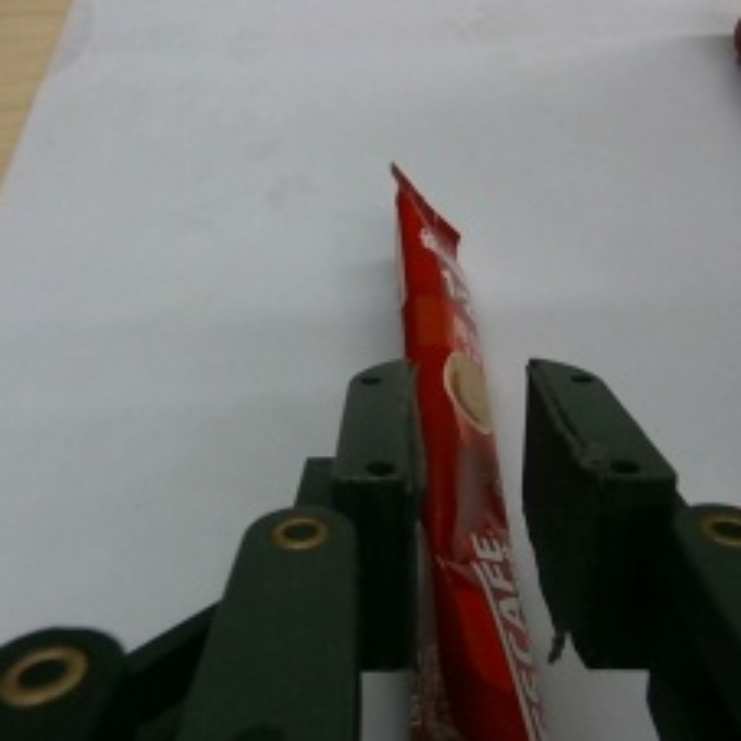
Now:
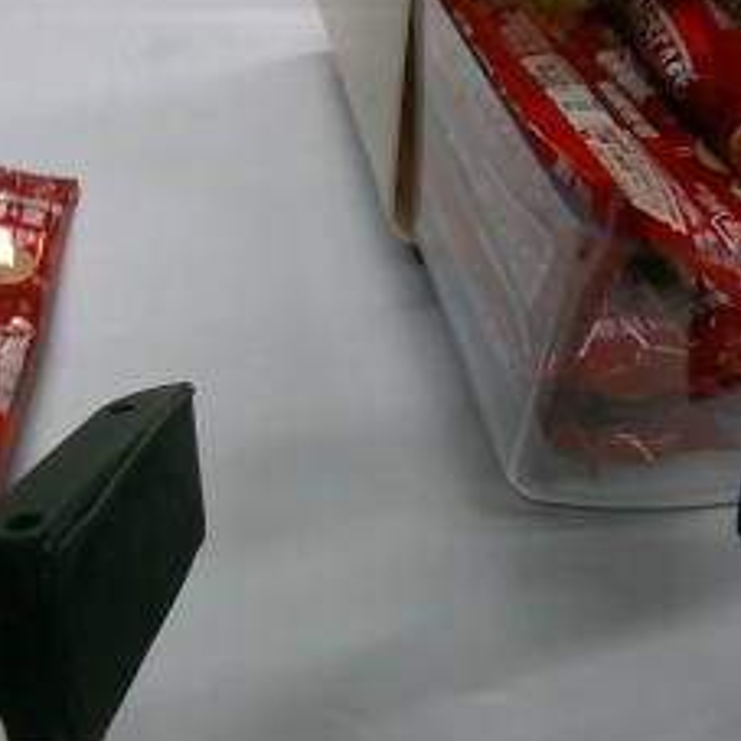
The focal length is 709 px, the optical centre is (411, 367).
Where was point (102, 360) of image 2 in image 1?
hidden
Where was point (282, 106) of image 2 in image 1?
[679, 121]
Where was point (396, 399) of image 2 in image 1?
out of view
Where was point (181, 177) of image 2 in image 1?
[580, 233]
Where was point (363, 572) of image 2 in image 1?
out of view
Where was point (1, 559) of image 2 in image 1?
on the gripper
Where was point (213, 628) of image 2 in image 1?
out of view
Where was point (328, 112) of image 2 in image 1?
out of view
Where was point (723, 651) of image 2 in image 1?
out of view
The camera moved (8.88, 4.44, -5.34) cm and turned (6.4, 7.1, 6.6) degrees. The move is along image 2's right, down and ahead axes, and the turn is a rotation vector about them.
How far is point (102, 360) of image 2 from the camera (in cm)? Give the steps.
Same point in image 1: hidden, so can't triangulate
Estimated depth ≈ 16.9 cm
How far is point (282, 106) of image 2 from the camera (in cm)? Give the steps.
Same point in image 1: (679, 121)
Lens distortion: small
Without the rotation = (679, 121) rotated by (-6.4, -7.1, -6.6) degrees = (553, 192)
Shift in x = 553 - 282 = 271 px
Pixels from centre = 553 - 411 = 142 px
Depth = (focal length · move right - pixels from centre · move ahead) / shift = (709 · 8.88 - 142 · (-5.34)) / 271 = (6295.92 - (-758.28)) / 271 = 7054.2 / 271 = 26.0 cm
